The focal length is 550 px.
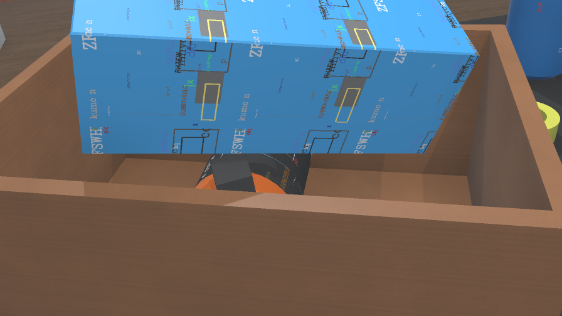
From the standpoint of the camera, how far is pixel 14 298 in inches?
11.32

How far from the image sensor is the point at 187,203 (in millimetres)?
227

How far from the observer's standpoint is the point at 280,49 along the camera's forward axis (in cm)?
24.2

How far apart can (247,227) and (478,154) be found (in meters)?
0.210

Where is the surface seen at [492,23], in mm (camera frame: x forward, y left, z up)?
(671, -257, 164)

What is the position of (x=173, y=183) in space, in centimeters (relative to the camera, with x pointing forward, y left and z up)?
(43.6, 8.5, -2.0)

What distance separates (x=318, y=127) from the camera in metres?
0.285

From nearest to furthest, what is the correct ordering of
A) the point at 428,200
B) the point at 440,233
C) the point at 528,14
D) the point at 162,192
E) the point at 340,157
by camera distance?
the point at 440,233
the point at 162,192
the point at 428,200
the point at 340,157
the point at 528,14

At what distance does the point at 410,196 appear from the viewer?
40.5 centimetres

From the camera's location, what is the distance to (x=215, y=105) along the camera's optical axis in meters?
0.260

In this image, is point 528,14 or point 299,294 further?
point 528,14

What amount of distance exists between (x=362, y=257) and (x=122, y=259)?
11.1 cm

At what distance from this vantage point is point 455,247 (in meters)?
0.215

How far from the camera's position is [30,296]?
0.932 ft

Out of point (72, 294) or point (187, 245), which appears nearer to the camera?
point (187, 245)

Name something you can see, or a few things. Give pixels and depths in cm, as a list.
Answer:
- block (233,173): 29.4 cm
- box (265,75): 25.2 cm

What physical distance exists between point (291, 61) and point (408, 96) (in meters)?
0.069

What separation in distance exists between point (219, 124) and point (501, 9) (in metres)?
2.366
